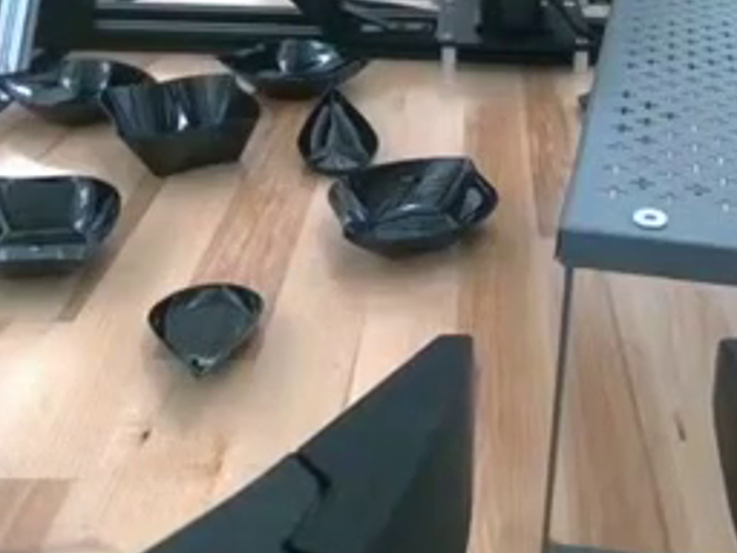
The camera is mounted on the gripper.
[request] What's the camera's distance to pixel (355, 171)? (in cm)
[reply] 52
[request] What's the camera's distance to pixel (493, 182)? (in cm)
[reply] 56
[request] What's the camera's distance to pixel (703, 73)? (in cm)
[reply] 34
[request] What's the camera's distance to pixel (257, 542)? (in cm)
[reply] 6
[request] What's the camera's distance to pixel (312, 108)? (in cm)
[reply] 65
